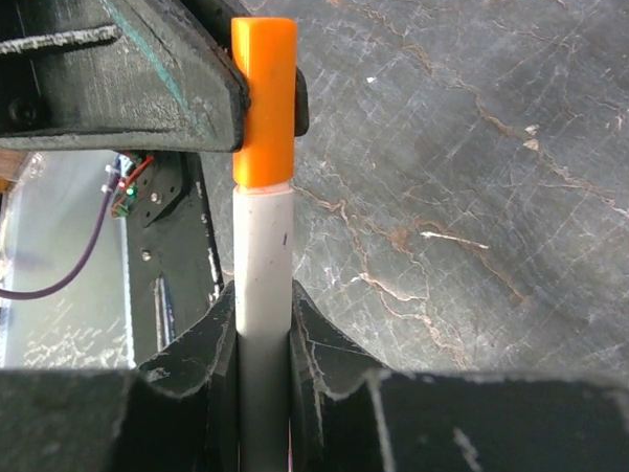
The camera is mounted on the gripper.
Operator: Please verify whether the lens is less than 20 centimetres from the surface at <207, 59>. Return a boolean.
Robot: True
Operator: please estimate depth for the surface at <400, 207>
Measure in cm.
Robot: 24.4 centimetres
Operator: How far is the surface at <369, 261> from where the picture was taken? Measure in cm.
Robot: 24.7 centimetres
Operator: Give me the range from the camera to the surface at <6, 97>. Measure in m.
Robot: 0.109 metres
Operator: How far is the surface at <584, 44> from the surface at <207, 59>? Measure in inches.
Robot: 7.5 inches
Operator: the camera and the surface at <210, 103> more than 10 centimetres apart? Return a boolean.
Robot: False
